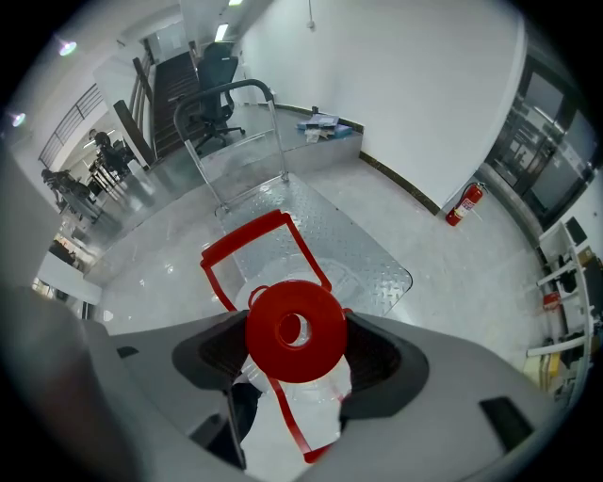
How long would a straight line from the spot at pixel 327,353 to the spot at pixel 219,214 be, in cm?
~100.0 cm
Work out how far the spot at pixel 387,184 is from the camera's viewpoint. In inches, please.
~47.0 in
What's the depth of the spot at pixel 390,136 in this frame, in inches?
~39.7 in
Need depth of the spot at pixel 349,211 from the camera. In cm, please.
~102.3 cm
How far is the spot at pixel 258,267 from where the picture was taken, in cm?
~63.6 cm
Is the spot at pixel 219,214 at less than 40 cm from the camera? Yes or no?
no
